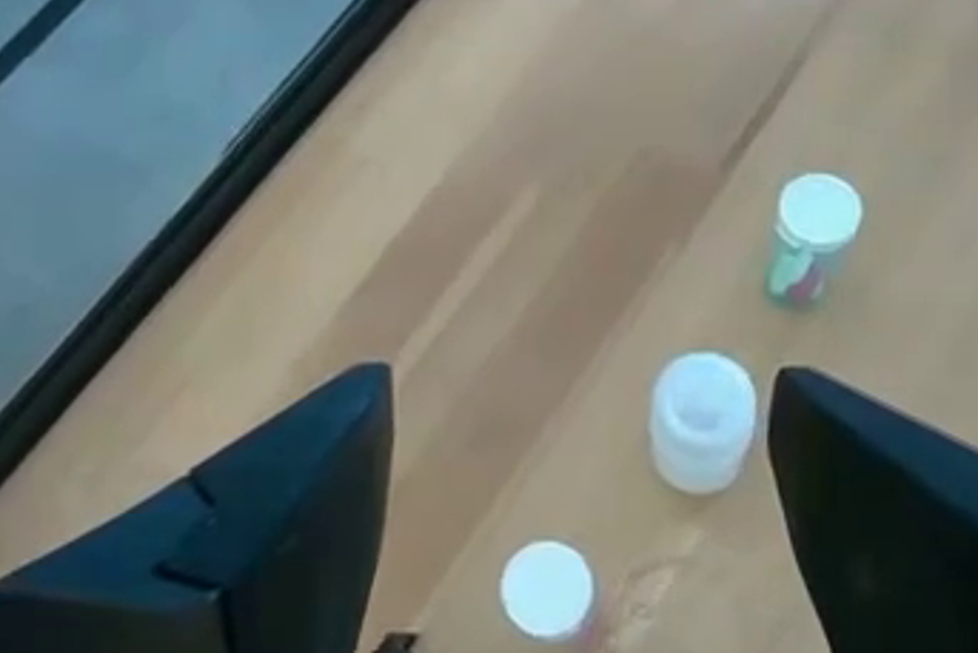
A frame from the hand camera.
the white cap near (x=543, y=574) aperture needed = 25 mm
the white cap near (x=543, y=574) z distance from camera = 263 mm
